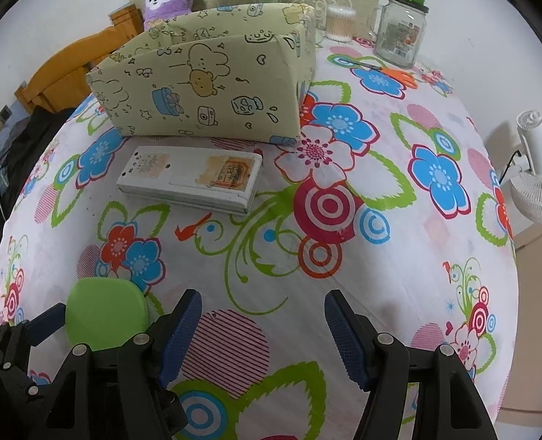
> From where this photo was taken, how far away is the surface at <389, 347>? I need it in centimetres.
Roughly 6.5 centimetres
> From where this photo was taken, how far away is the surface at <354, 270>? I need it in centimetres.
Roughly 14.0 centimetres
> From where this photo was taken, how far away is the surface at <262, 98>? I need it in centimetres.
Roughly 14.2 centimetres
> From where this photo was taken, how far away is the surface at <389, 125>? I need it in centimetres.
Roughly 20.4 centimetres
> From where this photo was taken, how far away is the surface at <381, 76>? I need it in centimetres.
Roughly 25.8 centimetres
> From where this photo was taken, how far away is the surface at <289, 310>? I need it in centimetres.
Roughly 13.1 centimetres
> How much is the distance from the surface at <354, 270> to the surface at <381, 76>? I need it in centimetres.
Roughly 29.6 centimetres
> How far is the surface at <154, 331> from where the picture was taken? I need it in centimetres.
Roughly 7.4 centimetres
